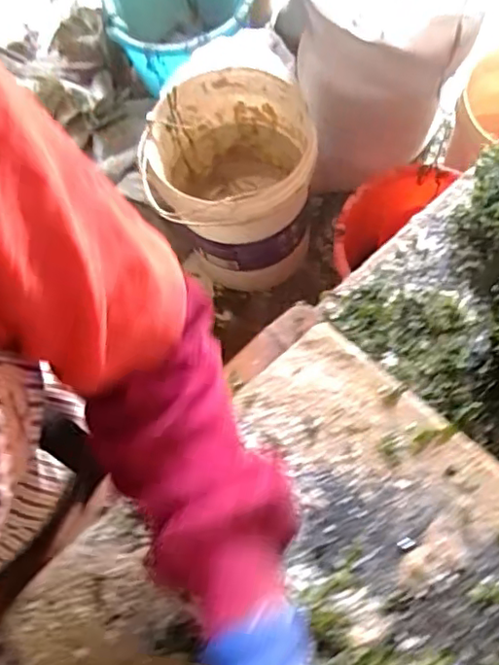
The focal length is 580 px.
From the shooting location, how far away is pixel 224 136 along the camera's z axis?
1.394 meters

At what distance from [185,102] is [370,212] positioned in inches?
17.99

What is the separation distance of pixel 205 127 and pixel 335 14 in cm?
41.0

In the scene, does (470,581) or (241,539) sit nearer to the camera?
(241,539)

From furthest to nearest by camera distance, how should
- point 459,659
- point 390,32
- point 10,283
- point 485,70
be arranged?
point 485,70 → point 390,32 → point 459,659 → point 10,283

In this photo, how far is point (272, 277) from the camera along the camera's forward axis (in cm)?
140.8

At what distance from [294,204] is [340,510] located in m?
0.835

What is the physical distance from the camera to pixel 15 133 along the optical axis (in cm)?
23.3

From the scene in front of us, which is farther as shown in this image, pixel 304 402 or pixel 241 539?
pixel 304 402

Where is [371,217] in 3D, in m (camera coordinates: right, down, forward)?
(0.253, -0.225, 1.169)

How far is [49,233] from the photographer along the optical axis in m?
0.258

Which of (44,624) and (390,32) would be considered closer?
(44,624)

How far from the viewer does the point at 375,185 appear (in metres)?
1.191

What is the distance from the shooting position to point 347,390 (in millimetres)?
474

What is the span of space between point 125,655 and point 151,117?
1.046m

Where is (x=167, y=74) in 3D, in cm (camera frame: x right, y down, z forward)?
(-17.8, -60.1, 147.7)

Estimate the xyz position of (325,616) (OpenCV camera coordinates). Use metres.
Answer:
(0.056, 0.204, 0.388)

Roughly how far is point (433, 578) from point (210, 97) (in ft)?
3.706

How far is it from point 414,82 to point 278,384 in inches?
31.29

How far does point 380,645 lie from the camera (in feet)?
1.218

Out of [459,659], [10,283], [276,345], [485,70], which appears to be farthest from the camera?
[485,70]

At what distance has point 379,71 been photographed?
1076mm

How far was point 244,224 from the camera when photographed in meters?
1.138
